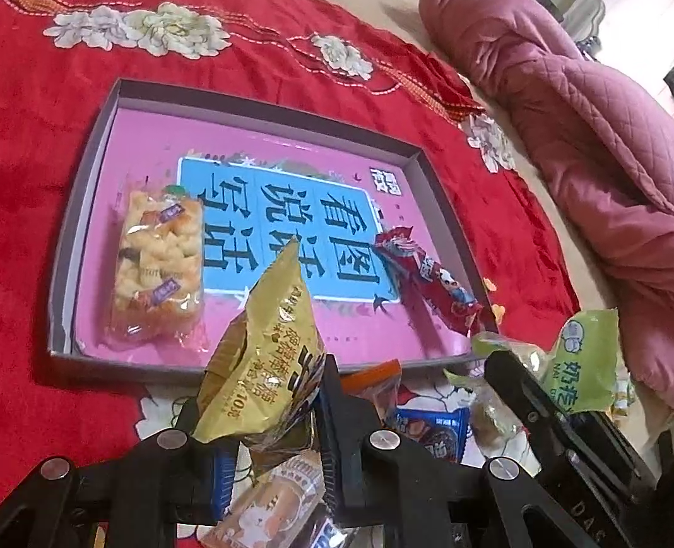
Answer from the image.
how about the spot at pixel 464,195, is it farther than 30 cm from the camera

yes

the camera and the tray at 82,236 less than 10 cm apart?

no

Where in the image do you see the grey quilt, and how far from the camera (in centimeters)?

no grey quilt in view

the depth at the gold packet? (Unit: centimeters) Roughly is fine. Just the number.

9

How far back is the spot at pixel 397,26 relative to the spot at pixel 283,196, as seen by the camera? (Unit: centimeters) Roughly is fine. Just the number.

44

